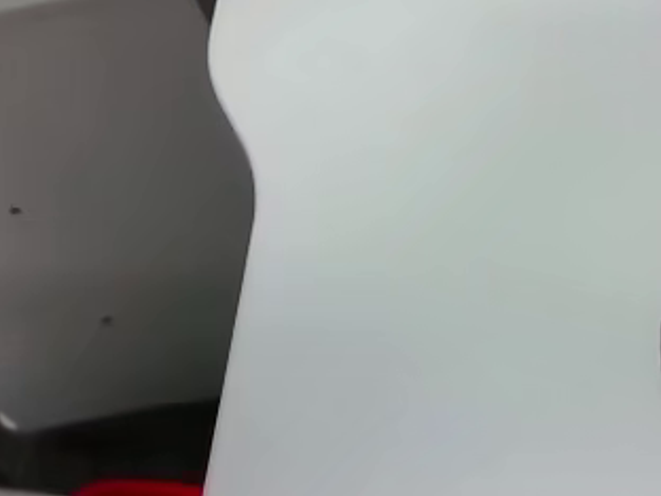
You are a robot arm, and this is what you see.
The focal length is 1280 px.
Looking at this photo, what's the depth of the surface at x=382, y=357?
Depth: 314mm.
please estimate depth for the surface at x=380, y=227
Around 333mm.
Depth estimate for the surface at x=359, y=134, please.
The camera is 349mm from the surface at x=359, y=134.
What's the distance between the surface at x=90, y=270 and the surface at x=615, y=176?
They're about 675mm apart.
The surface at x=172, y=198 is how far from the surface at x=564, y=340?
About 585mm, straight-line.
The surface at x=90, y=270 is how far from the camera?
The surface at x=90, y=270 sits about 949mm away.
